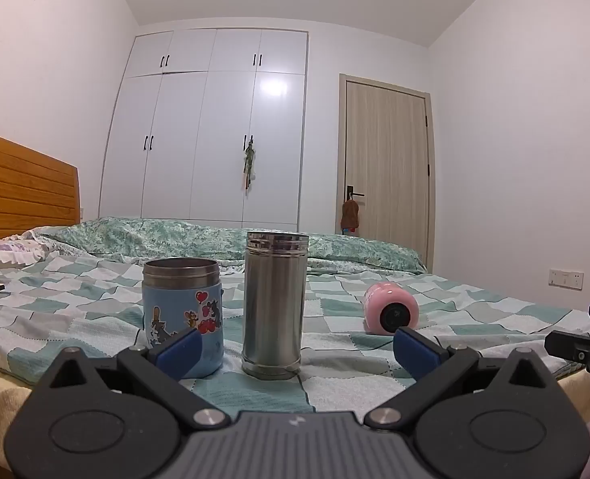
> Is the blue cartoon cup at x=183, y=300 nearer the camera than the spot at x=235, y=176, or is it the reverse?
The blue cartoon cup at x=183, y=300
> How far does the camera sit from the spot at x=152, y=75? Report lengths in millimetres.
2295 millimetres
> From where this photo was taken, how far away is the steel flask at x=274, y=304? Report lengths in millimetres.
289 millimetres
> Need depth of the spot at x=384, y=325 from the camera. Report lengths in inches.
16.5 inches
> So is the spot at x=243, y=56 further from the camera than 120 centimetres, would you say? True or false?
True
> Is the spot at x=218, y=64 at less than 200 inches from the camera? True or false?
True
